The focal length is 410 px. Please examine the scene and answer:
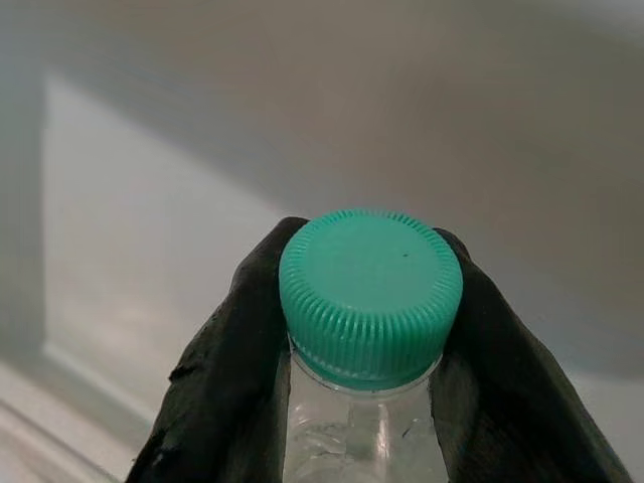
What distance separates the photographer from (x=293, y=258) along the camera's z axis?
0.229 ft

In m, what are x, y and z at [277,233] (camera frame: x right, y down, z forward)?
(-0.009, 0.000, 0.082)

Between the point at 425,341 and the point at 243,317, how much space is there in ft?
0.094

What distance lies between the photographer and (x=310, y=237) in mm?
74

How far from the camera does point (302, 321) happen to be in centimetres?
6.5

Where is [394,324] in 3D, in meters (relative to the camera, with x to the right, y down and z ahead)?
(0.011, 0.013, 0.063)

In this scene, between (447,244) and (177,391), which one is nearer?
(177,391)

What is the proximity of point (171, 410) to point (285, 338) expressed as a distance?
19mm

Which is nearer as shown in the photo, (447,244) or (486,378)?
(486,378)

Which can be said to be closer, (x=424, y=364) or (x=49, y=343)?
(x=424, y=364)

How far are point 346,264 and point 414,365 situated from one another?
2.0 centimetres

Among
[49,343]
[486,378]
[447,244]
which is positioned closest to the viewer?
[486,378]

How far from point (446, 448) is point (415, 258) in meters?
0.033

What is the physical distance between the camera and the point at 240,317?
0.063 m

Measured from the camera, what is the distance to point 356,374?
0.067 meters

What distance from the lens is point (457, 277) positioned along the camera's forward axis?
70mm

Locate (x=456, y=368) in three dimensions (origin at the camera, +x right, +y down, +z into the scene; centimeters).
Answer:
(2.2, 2.1, 6.5)

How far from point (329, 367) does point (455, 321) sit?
2.2 cm

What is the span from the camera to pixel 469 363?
61mm

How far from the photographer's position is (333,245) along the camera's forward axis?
0.237 ft

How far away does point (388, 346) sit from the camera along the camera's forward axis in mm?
63

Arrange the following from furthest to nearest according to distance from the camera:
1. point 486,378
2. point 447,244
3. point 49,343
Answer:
point 49,343
point 447,244
point 486,378
